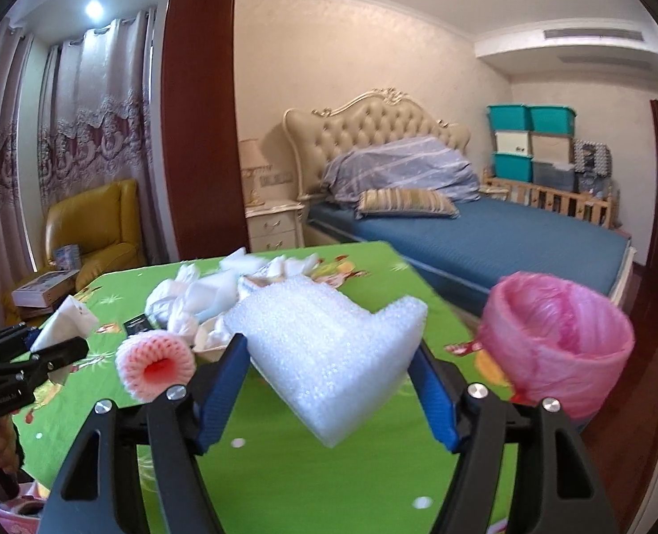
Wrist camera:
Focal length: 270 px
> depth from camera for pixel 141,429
6 centimetres.
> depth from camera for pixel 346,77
205 centimetres.
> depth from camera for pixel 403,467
16 centimetres.
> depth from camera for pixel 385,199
145 centimetres.
